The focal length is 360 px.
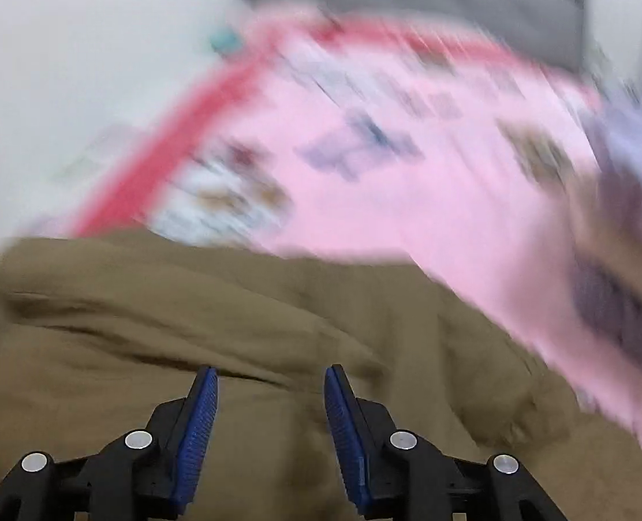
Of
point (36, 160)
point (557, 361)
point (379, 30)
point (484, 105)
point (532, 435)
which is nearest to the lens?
point (532, 435)

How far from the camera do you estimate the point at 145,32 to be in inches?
31.16

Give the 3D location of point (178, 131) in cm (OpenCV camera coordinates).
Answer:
(-26.0, -25.0, 60.0)

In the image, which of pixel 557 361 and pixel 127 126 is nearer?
pixel 557 361

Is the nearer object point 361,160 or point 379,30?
point 361,160

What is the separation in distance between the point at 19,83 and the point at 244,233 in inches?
24.26

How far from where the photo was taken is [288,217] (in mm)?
415

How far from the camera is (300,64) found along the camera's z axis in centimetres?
87.0

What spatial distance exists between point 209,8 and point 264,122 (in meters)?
0.915

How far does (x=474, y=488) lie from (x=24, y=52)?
2.882ft

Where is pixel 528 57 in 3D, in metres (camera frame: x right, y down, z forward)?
(0.911, -0.862, 1.132)

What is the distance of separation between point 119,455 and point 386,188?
0.434 meters

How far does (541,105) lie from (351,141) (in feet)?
1.972

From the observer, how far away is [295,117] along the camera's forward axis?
60.8 cm

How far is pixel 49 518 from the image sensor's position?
39mm

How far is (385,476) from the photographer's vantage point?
0.218 ft

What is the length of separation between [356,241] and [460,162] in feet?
0.817

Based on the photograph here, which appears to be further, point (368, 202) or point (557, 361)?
point (368, 202)

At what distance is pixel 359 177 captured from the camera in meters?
0.467

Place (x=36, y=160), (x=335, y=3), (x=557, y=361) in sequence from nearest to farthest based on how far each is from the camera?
(x=557, y=361), (x=36, y=160), (x=335, y=3)

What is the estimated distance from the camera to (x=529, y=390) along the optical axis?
0.214 metres

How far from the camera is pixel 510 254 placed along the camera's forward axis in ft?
1.235

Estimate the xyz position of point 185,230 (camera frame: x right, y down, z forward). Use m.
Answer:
(-0.162, -0.038, 0.403)
